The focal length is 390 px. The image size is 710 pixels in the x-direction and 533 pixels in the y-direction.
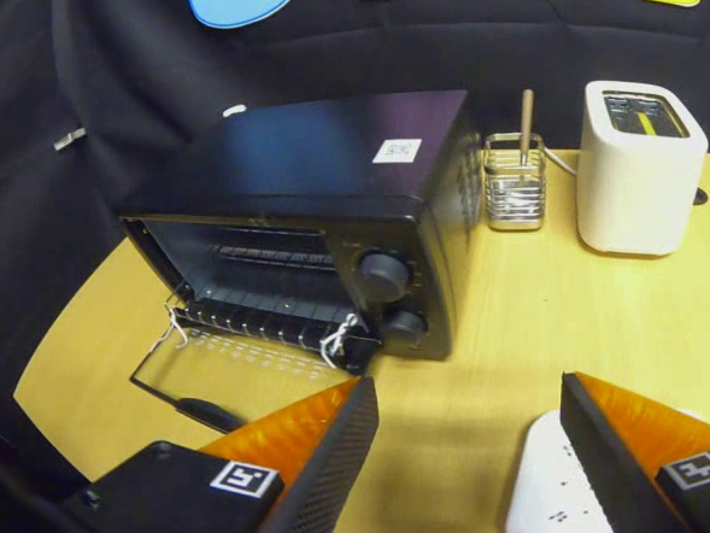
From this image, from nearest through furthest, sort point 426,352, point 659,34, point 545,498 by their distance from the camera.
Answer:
point 545,498 < point 426,352 < point 659,34

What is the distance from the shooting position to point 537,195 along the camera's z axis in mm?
446

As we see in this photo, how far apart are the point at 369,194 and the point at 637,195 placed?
27.9 centimetres

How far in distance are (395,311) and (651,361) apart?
23.6 centimetres

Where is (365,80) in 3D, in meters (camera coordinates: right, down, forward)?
(0.001, -0.423, 0.716)

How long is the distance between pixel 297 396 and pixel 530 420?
0.705 ft

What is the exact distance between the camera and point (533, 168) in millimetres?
442

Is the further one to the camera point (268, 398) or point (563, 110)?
point (563, 110)

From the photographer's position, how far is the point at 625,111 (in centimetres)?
32.8

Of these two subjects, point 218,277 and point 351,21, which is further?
point 351,21

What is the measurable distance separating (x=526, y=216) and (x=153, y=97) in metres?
0.94

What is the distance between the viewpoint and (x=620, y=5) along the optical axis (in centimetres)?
44.0

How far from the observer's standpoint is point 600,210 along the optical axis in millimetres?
356

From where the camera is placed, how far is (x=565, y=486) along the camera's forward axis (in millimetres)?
225

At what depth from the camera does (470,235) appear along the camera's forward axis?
396 millimetres

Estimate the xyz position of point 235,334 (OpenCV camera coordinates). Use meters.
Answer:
(-0.146, 0.094, 0.455)

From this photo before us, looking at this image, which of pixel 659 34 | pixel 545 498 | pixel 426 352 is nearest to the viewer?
pixel 545 498

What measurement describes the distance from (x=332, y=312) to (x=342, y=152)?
180 mm

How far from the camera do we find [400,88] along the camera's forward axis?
71.0 cm

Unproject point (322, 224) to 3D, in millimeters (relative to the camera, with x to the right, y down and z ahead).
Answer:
(-21, -30, 253)

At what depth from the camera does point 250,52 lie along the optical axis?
723 millimetres

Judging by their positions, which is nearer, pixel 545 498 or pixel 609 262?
pixel 545 498

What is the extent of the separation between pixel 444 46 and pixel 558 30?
0.731 feet
